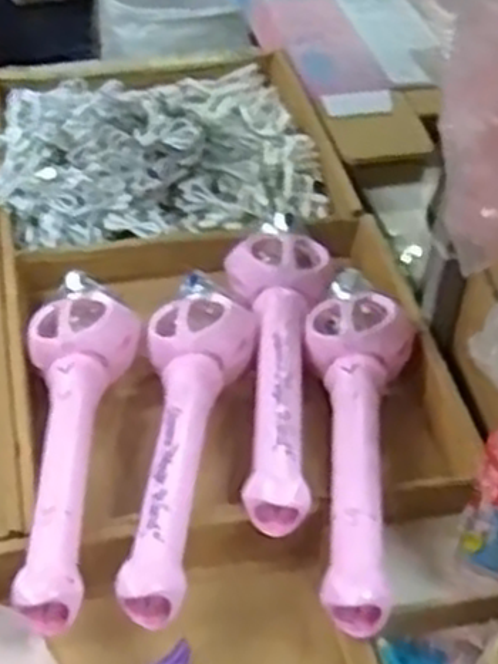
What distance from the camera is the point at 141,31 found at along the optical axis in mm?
1609

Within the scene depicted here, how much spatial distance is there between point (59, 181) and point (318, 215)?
27.9cm

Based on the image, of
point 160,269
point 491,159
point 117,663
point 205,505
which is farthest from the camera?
point 160,269

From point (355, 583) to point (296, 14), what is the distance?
0.871 metres

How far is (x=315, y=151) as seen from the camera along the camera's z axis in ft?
3.839

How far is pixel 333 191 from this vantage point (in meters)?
1.115

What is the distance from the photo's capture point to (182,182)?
1.090 metres

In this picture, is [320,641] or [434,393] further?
[434,393]

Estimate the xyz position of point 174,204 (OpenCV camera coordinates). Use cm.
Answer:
(-8.0, -13.6, 109.2)

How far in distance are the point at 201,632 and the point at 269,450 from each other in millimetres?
151

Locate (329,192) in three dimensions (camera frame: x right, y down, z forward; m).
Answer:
(0.085, -0.150, 1.123)

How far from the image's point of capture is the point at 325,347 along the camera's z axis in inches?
36.77

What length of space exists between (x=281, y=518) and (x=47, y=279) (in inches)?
14.30

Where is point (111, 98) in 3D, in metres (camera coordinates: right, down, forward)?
(-0.146, -0.247, 1.085)

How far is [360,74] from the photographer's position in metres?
1.257

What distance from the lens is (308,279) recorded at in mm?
981

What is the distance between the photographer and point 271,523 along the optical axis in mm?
795

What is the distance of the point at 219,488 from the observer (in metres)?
0.877

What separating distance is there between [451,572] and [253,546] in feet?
0.526

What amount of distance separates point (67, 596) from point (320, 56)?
0.813 meters

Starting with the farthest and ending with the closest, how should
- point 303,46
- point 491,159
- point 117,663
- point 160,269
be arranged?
point 303,46, point 160,269, point 117,663, point 491,159

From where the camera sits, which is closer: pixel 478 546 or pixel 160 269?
pixel 478 546

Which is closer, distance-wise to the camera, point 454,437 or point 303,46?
point 454,437
